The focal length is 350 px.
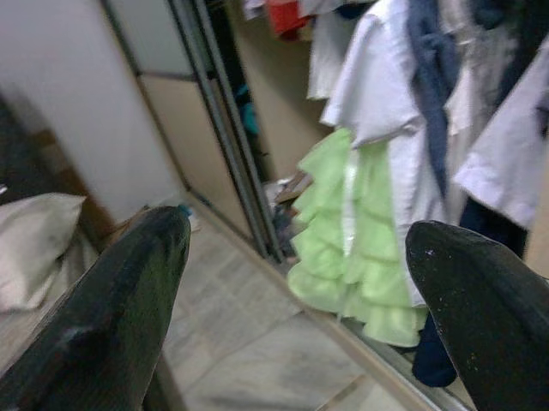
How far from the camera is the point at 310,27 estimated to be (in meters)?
0.660

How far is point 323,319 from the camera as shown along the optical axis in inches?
38.53

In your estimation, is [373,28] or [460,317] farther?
[373,28]

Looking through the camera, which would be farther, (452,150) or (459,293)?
(452,150)

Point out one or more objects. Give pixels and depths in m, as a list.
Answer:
- white shirt [386,94]: 0.493 m
- light green ruffled garment [351,239]: 0.691 m

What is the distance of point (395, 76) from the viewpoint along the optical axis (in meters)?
0.477

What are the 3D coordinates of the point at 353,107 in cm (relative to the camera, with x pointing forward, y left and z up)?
(54.2, -11.9, 15.1)

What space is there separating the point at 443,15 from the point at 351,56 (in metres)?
0.128

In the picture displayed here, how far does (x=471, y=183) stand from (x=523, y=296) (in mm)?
436

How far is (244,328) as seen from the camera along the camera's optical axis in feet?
3.562

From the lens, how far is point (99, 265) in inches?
2.67

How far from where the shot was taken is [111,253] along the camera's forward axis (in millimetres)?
71

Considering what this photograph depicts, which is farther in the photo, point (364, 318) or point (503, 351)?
point (364, 318)

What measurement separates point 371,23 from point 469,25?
127 millimetres

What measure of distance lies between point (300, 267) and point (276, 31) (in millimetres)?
513

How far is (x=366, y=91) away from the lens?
1.692ft

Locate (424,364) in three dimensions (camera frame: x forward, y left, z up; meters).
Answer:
(0.615, -0.259, -0.281)

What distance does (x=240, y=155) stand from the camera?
3.340 ft
